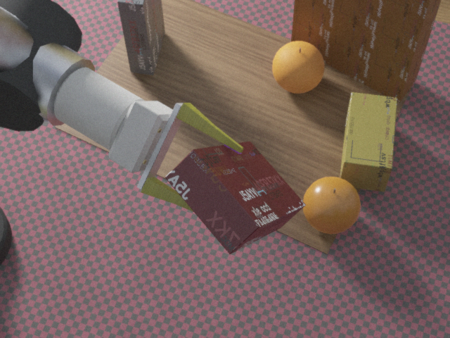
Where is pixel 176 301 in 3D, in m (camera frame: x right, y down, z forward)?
(-0.065, 0.179, 1.114)

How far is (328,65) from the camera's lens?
1.31 meters

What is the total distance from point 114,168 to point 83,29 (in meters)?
0.27

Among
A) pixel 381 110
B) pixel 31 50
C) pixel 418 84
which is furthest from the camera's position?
pixel 418 84

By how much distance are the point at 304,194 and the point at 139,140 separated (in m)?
0.41

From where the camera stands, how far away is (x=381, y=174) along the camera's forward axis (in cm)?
114.9

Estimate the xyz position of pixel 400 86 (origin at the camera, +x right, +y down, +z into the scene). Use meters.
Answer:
(0.263, -0.124, 1.234)

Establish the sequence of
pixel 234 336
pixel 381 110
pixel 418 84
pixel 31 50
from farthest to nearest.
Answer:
pixel 418 84 → pixel 381 110 → pixel 234 336 → pixel 31 50

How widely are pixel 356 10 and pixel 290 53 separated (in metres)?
0.12

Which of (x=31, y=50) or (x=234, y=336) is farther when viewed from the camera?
(x=234, y=336)

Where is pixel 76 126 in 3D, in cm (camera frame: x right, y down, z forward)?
(-14.5, -4.2, 80.7)

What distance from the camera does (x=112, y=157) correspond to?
0.79 meters

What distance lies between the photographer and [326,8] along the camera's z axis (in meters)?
1.21

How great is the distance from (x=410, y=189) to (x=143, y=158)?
0.54 m

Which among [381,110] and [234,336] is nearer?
[234,336]

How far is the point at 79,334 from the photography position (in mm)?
1093

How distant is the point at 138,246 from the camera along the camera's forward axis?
1155 millimetres

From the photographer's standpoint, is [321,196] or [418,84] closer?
[321,196]

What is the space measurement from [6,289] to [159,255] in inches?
8.42

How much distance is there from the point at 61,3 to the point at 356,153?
22.68 inches

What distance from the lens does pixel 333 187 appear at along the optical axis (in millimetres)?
1113

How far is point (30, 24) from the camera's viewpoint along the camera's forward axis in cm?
81.4

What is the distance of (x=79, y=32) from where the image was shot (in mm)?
861
